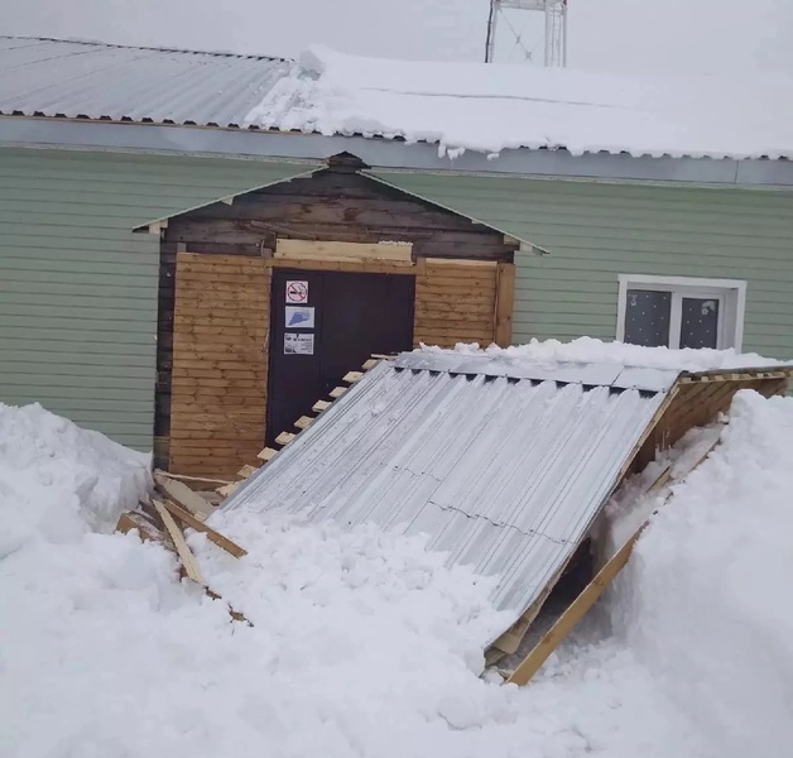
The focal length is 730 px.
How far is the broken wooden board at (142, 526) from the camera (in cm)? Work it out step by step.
Edges: (117, 521), (163, 537)
Real span ≈ 30.0 cm
Span in the image = sqrt((163 - 117)^2 + (537 - 521)^2) = 49 px
Distance from the camera = focal length * real span / span in the image = 730 * 30.0 / 49 = 446.9 cm
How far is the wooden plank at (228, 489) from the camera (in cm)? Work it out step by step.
Edges: (217, 493), (243, 480)
Real span ≈ 23.6 cm
Span in the image = sqrt((243 - 217)^2 + (493 - 480)^2) = 29 px
Distance from the camera = focal length * real span / span in the image = 730 * 23.6 / 29 = 594.1 cm
